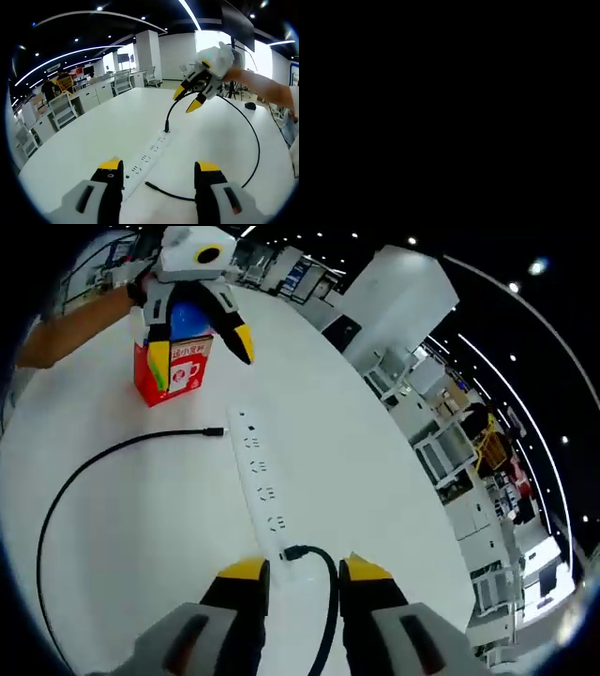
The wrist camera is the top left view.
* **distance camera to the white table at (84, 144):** 12.3 in
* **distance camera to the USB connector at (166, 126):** 13.2 in
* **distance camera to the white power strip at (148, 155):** 10.4 in
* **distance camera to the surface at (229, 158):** 7.9 in
